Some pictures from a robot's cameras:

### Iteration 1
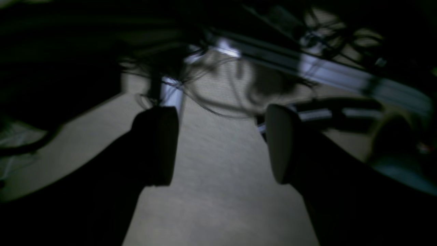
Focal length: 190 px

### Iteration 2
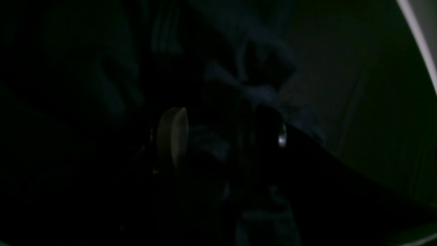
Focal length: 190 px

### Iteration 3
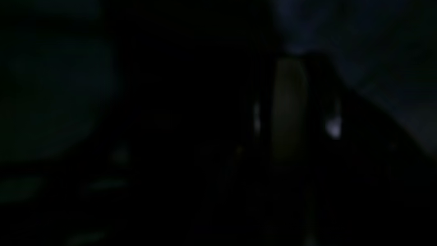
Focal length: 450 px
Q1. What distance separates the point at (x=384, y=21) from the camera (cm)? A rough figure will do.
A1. 18

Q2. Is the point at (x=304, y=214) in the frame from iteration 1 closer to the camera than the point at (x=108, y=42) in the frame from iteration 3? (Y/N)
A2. N

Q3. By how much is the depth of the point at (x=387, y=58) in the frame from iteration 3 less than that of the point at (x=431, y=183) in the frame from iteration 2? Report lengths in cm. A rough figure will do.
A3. 17

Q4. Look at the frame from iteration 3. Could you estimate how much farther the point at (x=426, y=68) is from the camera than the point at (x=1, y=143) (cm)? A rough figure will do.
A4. 3

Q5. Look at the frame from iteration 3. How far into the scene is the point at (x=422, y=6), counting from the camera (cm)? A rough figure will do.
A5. 18

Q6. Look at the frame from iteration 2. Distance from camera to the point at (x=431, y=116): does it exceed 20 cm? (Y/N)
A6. Y

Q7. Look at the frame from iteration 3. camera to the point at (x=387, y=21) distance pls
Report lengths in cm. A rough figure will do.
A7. 18

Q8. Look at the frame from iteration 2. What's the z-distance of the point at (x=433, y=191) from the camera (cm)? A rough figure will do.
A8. 35

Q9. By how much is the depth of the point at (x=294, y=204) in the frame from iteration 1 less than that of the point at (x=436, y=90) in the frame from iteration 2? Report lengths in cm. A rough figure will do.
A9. 11

